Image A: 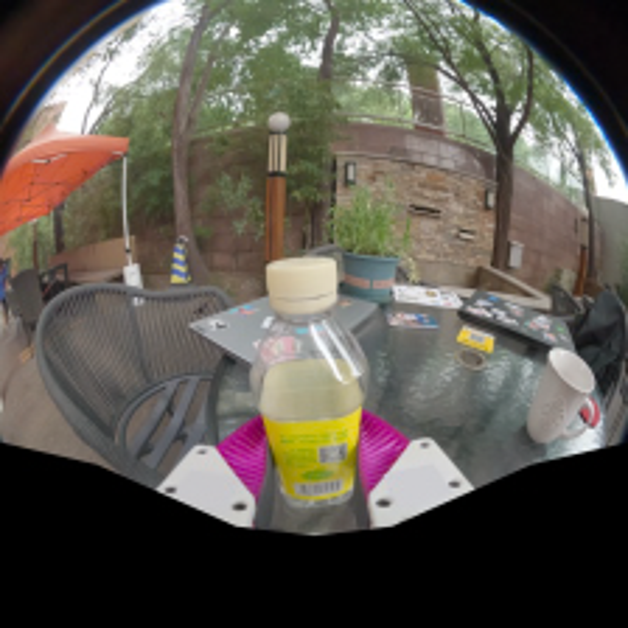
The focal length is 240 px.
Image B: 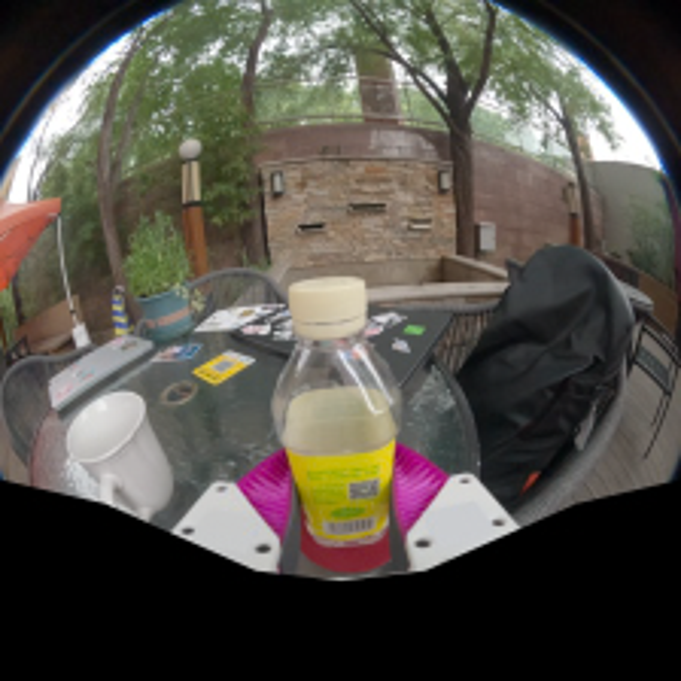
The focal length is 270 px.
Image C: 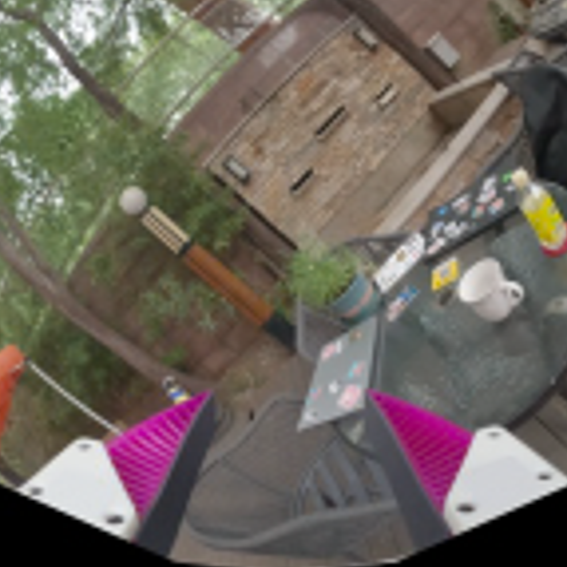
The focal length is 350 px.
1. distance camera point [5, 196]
283 centimeters.
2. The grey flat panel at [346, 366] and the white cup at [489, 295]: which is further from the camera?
The grey flat panel.
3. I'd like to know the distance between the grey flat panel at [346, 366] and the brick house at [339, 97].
355 centimeters.
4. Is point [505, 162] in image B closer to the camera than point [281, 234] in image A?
No.
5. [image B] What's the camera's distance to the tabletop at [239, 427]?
29 centimeters.
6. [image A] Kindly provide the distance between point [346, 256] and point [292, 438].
50 centimeters.
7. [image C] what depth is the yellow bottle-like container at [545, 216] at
50 centimeters.
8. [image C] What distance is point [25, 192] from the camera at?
289 centimeters.
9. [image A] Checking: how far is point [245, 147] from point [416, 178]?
237 centimeters.
